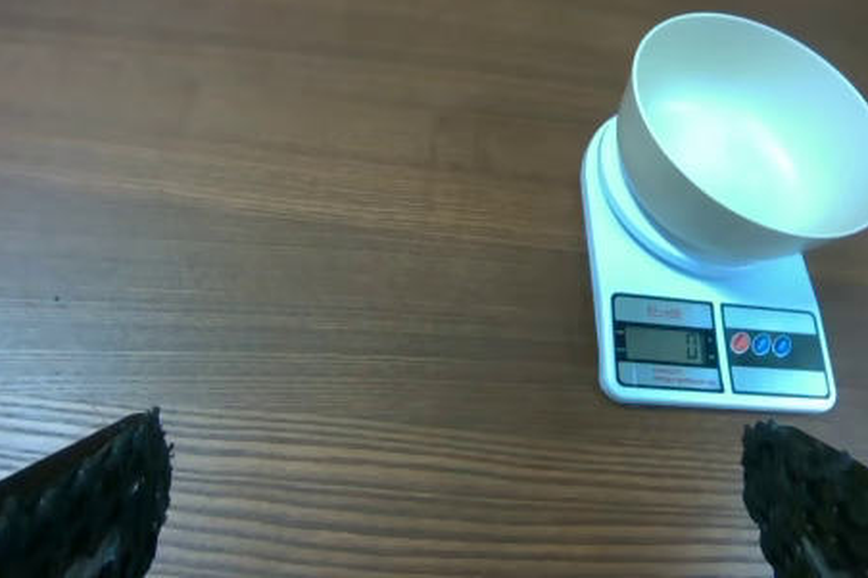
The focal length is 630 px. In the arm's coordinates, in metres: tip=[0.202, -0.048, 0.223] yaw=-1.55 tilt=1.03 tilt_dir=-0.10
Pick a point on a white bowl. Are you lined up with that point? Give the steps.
White bowl: at (753, 144)
Going straight down, the gripper lands at: (370, 566)
Gap right in the image: about 0.237 m
Gap up in the image: about 0.260 m
Image right, in the arm's axes = (cos(yaw), sin(yaw)) = (cos(-1.55), sin(-1.55)) = (0.021, -1.000)
Image up, in the arm's axes = (-sin(yaw), cos(yaw)) = (1.000, 0.021)
Move = gap right * image right + gap up * image up = 0.237 * (0.021, -1.000) + 0.260 * (1.000, 0.021) = (0.265, -0.232) m
Goal = tip + move = (0.202, -0.048) + (0.265, -0.232) = (0.467, -0.280) m
Distance to move = sqrt(0.265^2 + (-0.232)^2) = 0.352 m
Lined up (within 0.02 m)? 0.352 >= 0.02, so no
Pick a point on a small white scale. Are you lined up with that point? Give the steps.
Small white scale: at (711, 331)
Going straight down, the gripper lands at: (370, 566)
Gap right in the image: about 0.193 m
Gap up in the image: about 0.129 m
Image right, in the arm's axes = (cos(yaw), sin(yaw)) = (cos(-1.55), sin(-1.55)) = (0.021, -1.000)
Image up, in the arm's axes = (-sin(yaw), cos(yaw)) = (1.000, 0.021)
Move = gap right * image right + gap up * image up = 0.193 * (0.021, -1.000) + 0.129 * (1.000, 0.021) = (0.133, -0.190) m
Goal = tip + move = (0.202, -0.048) + (0.133, -0.190) = (0.335, -0.238) m
Distance to move = sqrt(0.133^2 + (-0.190)^2) = 0.232 m
Lined up (within 0.02 m)? 0.232 >= 0.02, so no
